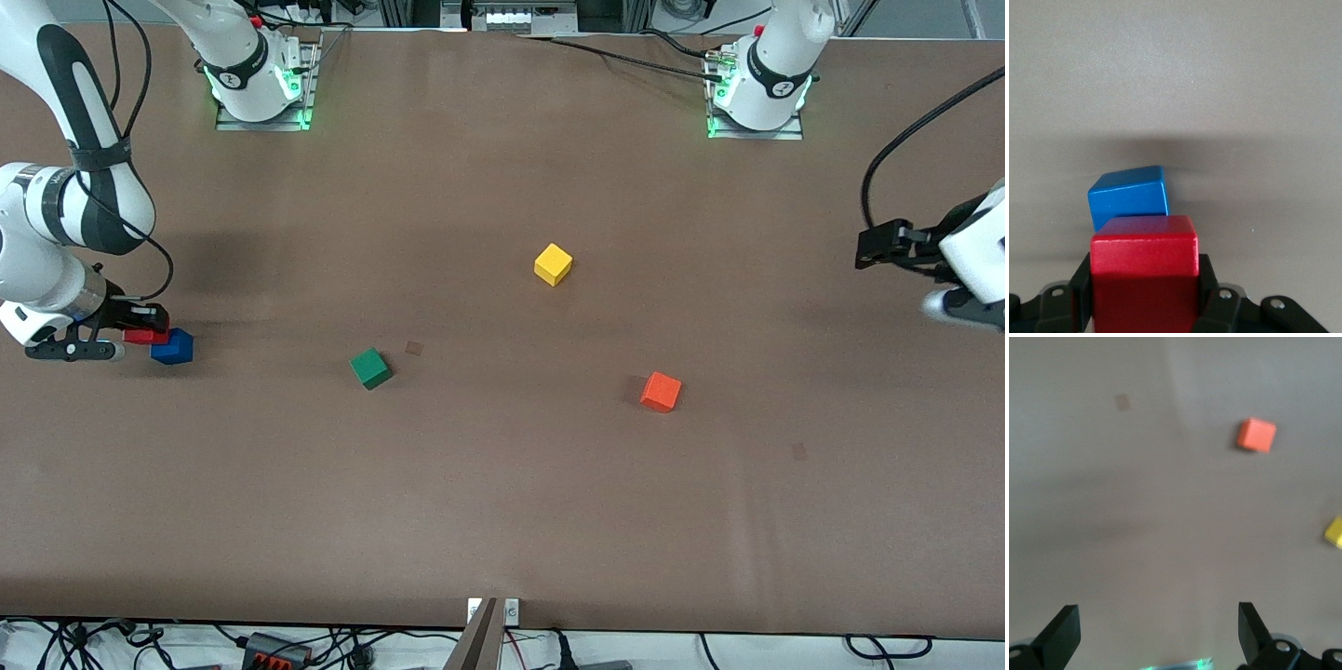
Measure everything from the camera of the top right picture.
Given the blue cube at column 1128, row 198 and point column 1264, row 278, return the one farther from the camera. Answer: Point column 1264, row 278
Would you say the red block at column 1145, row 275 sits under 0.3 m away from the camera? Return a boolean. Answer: True
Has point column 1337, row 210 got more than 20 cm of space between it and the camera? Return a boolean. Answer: True
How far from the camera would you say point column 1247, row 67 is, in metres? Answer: Roughly 0.216 m
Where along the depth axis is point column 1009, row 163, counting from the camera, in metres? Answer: Roughly 0.219 m
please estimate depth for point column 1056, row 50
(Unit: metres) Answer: Roughly 0.205 m
